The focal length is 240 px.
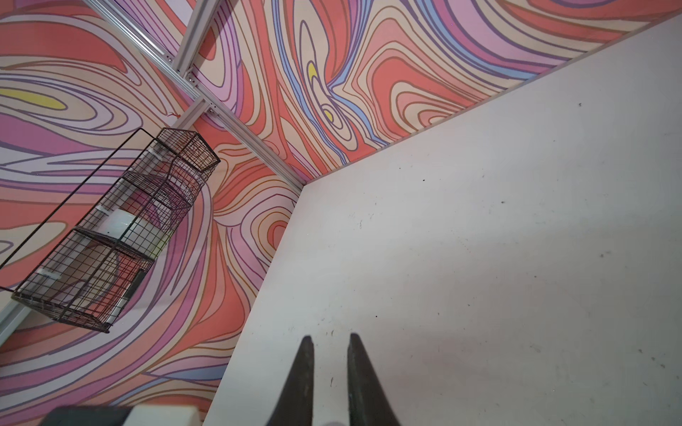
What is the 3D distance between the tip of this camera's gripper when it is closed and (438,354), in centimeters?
24.0

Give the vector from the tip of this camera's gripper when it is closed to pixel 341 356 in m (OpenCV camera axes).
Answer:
(0.023, 0.150, 0.260)

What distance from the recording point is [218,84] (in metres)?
0.66

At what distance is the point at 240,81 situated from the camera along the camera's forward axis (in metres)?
0.63

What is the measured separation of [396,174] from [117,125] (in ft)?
2.09

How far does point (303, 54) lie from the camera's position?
52.7 centimetres

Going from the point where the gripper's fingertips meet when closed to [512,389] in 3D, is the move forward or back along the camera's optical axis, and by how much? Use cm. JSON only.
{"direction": "forward", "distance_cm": 12.1}

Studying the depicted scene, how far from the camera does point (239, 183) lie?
724 millimetres

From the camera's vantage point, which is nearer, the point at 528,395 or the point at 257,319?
the point at 528,395

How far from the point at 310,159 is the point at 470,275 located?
1.887 ft

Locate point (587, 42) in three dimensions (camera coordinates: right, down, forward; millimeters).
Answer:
(399, -243, 365)

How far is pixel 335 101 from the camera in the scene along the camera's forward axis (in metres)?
0.59

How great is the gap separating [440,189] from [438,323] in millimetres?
204

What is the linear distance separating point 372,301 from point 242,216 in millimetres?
483

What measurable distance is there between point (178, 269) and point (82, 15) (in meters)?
0.58

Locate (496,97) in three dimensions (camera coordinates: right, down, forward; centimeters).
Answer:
(31.5, -19.9, 44.1)

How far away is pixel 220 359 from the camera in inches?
23.72

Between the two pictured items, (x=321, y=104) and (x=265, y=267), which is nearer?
(x=321, y=104)

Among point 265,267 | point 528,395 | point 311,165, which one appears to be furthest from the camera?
point 311,165

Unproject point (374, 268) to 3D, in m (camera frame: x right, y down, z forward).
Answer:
(0.080, 0.090, 0.406)

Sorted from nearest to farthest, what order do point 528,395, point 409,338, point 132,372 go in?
1. point 528,395
2. point 409,338
3. point 132,372

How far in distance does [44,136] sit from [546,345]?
2.711ft

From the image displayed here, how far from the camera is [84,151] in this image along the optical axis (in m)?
0.50

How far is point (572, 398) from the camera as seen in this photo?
190mm

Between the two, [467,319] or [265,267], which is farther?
[265,267]

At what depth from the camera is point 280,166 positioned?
808 mm

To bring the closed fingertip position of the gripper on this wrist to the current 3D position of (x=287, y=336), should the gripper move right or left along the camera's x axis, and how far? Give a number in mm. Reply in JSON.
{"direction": "left", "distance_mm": 75}
